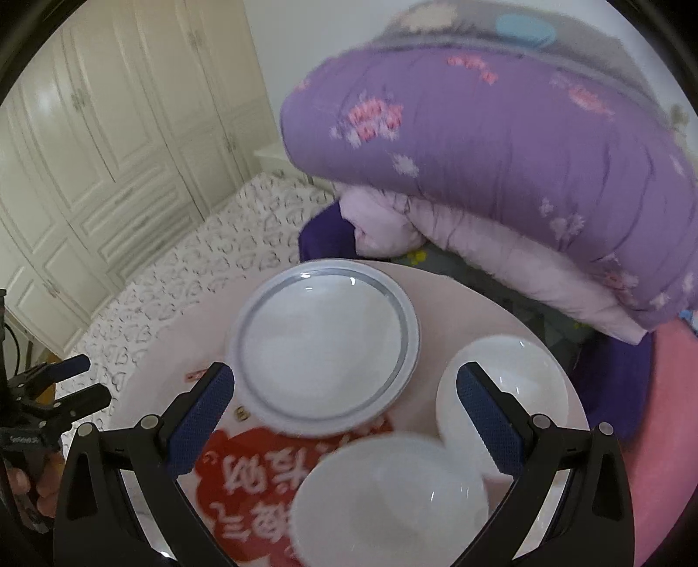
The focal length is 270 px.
<question>What is the depth value of the grey-rimmed plate seen at (324, 348)? [cm] Number only.</question>
<answer>28.1</answer>
<question>Determine whether the spot at pixel (381, 196) is positioned at a distance of less than 30 centimeters from the camera.</question>
<answer>No.</answer>
<question>hey which is further back, the spot at pixel (400, 315) or the spot at pixel (423, 464)</question>
<answer>spot at pixel (400, 315)</answer>
<question>Say the depth of the spot at pixel (314, 61). [cm] Number only.</question>
<answer>99.8</answer>
